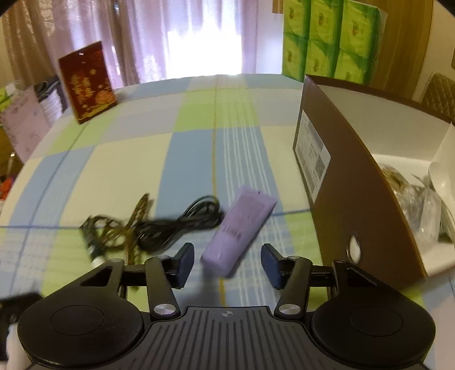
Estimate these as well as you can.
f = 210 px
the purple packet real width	0.035 m.
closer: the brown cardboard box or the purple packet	The brown cardboard box.
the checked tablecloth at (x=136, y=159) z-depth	0.296 m.
